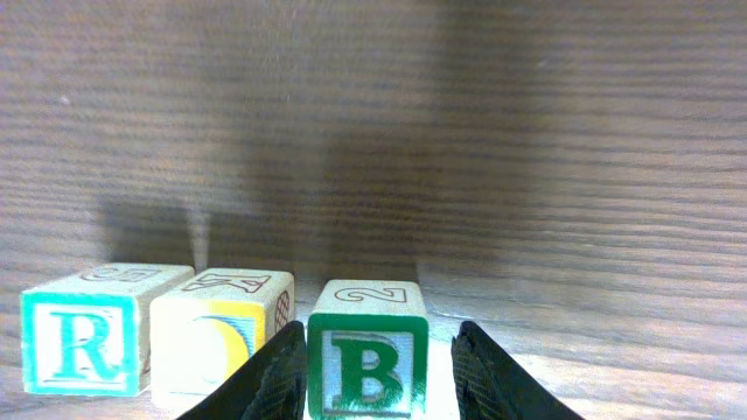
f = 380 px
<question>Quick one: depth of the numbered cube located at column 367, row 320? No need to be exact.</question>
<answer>It's roughly 9 centimeters from the lens.</answer>
